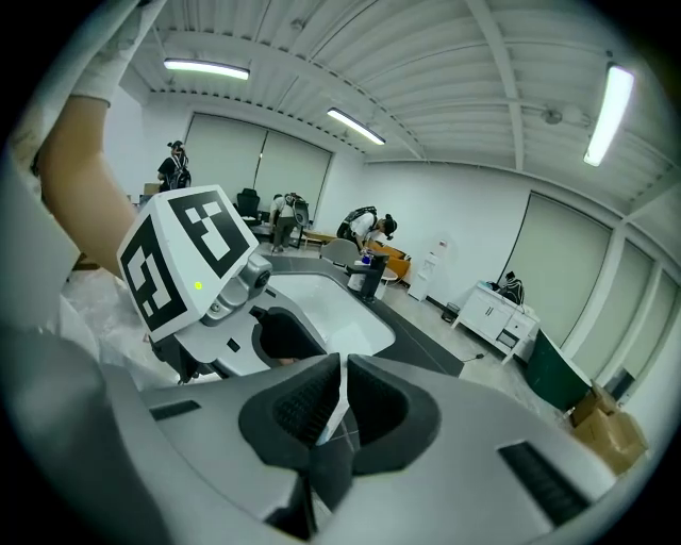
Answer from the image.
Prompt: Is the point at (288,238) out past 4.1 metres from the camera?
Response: Nope

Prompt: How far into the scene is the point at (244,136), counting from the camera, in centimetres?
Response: 258.5 centimetres

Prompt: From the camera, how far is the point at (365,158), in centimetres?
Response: 396.4 centimetres

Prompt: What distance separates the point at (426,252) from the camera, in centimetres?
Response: 309.9 centimetres

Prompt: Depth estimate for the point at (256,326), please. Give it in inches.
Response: 4.6 inches

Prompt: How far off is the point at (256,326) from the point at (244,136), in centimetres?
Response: 450.1 centimetres

